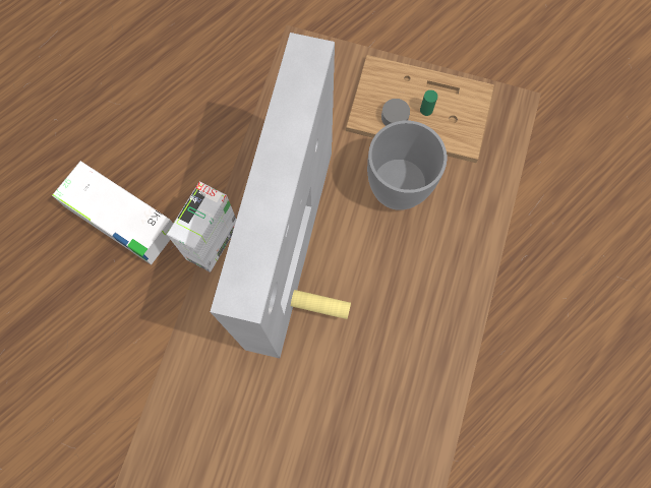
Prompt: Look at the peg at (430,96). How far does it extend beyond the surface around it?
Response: 0.03 m

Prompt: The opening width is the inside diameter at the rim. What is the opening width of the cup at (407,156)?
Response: 0.06 m

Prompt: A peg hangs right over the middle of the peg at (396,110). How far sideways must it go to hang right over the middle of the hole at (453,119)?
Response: 0.05 m

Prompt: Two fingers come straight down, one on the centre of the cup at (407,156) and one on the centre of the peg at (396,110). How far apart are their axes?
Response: 0.07 m

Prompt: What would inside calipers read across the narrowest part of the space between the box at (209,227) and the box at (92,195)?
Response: 0.02 m

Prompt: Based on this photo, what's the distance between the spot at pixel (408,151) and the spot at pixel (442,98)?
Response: 0.07 m

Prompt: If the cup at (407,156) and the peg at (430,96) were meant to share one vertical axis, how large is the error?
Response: 0.08 m

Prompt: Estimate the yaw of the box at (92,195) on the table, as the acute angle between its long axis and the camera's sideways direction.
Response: 33°

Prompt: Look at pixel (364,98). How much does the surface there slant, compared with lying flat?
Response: 0°

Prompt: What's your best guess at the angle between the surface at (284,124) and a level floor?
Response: 0°

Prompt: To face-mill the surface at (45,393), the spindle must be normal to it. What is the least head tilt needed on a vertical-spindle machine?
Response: 0°

